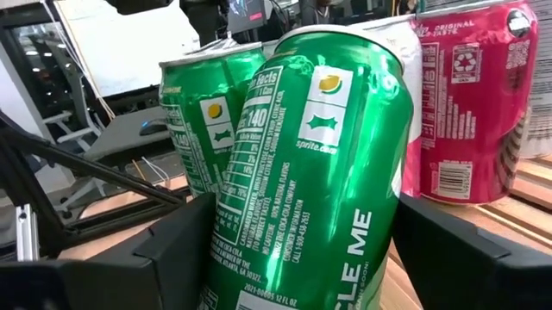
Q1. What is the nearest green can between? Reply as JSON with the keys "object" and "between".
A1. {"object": "nearest green can", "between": "the two black gripper fingers"}

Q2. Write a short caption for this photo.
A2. Robot gripper at a green soda can

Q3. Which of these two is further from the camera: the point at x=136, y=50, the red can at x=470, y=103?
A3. point at x=136, y=50

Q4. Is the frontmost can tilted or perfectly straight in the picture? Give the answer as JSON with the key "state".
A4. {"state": "tilted"}

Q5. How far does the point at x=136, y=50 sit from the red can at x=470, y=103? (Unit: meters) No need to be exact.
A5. 3.15

